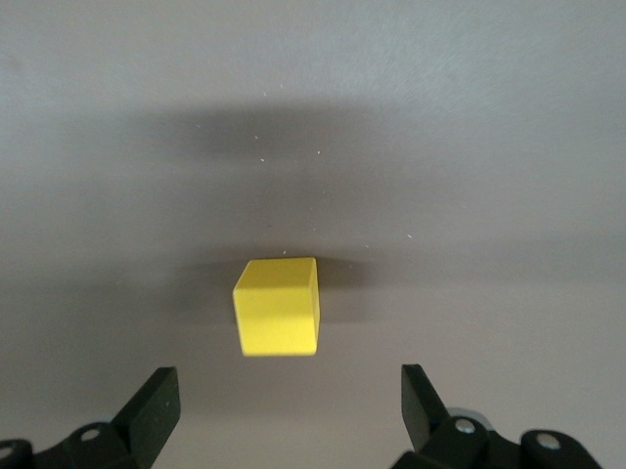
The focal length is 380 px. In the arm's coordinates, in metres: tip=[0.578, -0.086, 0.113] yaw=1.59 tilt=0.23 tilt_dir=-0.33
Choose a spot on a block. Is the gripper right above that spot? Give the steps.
Block: at (278, 307)
Spot straight below the gripper: (307, 286)
Offset right in the image ≈ -0.019 m
Offset up in the image ≈ -0.013 m
Image right, in the arm's axes = (cos(yaw), sin(yaw)) = (cos(1.59), sin(1.59)) = (-0.019, 1.000)
Image up, in the arm's axes = (-sin(yaw), cos(yaw)) = (-1.000, -0.019)
Move = offset right * image right + offset up * image up = -0.019 * (-0.019, 1.000) + (-0.013) * (-1.000, -0.019) = (0.013, -0.019) m
New position = tip + move = (0.578, -0.086) + (0.013, -0.019) = (0.591, -0.105) m
Distance to move = sqrt(0.013^2 + (-0.019)^2) = 0.023 m
Lined up (within 0.02 m)? 0.023 >= 0.02, so no
